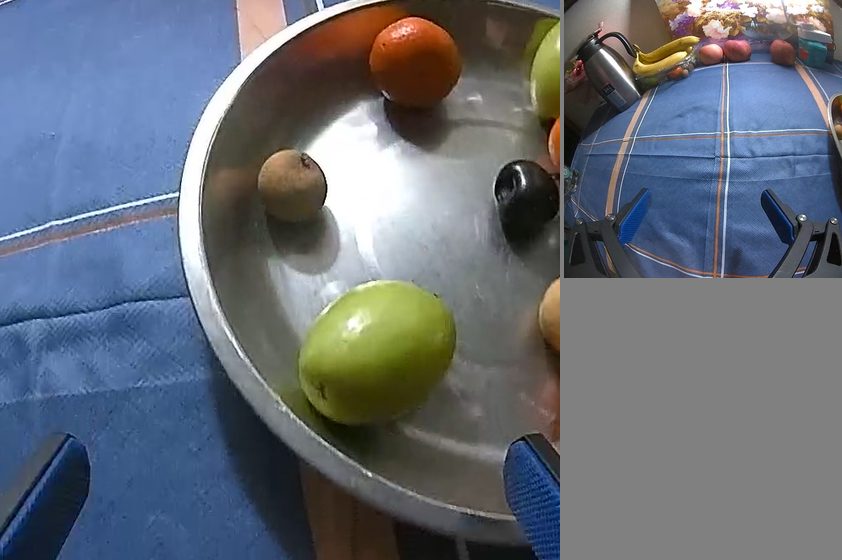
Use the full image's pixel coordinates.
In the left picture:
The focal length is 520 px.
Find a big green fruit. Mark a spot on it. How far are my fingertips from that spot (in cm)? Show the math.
Where the fingertips would meet: at (297, 436), depth: about 12.9 cm
Big green fruit: at (375, 352), depth: about 13.3 cm
Forward = object depth - fingertip depth = 13.3 - 12.9 = 0.4 cm
Right of the fingertips: about 2.0 cm
Down from the fingertips: about -2.1 cm
Total distance = sqrt(forward^2 + right^2 + down^2) = sqrt(0.4^2 + 2.0^2 + (-2.1)^2) = 2.9 cm
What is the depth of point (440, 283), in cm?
18.3
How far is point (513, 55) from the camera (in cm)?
21.7
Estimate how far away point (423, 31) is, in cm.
19.1
